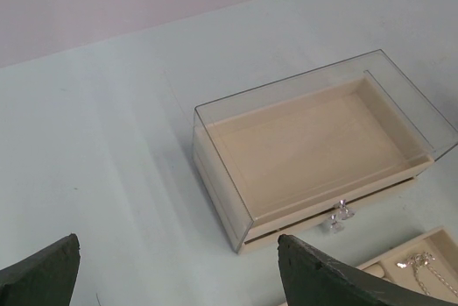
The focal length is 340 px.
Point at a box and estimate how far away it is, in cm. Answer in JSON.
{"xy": [346, 130], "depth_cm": 41.1}
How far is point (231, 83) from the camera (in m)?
0.496
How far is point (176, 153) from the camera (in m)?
0.446
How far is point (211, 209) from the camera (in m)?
0.413
